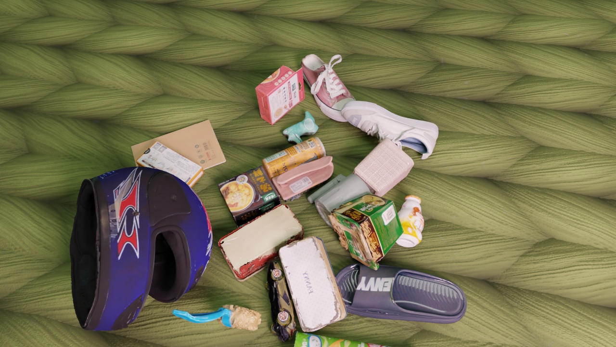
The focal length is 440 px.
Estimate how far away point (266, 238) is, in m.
0.887
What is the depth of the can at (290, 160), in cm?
105.1
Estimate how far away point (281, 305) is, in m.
0.841
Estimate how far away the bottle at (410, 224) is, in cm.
94.8
